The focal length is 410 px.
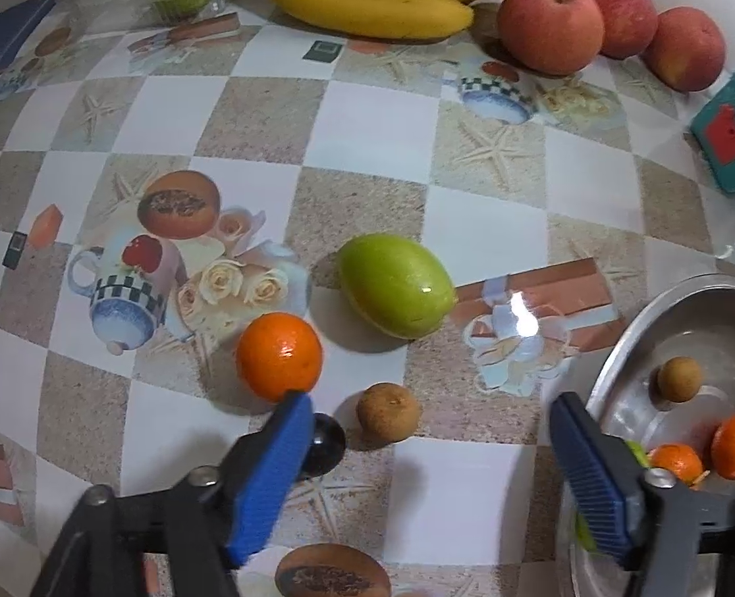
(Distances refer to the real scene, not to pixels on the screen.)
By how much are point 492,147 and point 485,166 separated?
0.015 metres

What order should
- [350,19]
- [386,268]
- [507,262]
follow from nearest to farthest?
1. [386,268]
2. [507,262]
3. [350,19]

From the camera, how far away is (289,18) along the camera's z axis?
0.239 meters

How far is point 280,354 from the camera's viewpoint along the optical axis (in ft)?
0.490

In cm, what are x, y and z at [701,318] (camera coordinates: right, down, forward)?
(18.7, 1.3, 17.2)

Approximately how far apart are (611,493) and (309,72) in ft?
0.825

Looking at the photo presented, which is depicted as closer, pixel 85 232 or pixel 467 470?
pixel 467 470

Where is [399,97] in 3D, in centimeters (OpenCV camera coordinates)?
(1.6, -11.7, 21.5)

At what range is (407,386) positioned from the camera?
0.178 m

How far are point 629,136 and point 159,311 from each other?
307 mm

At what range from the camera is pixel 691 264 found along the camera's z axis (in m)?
0.194

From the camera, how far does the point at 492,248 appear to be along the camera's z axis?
19.4 centimetres

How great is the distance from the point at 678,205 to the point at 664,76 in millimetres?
136

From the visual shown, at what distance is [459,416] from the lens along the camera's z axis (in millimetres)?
175

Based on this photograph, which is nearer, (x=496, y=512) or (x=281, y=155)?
(x=496, y=512)

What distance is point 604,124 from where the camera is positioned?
0.219 meters

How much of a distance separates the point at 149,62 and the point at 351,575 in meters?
0.336

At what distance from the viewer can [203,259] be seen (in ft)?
0.629

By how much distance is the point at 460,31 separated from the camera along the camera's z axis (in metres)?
0.219

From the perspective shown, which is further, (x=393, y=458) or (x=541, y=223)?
(x=541, y=223)

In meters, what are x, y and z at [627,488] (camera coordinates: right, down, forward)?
(0.051, 0.039, 0.063)

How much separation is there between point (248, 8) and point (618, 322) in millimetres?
337

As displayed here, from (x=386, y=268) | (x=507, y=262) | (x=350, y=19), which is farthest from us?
(x=350, y=19)
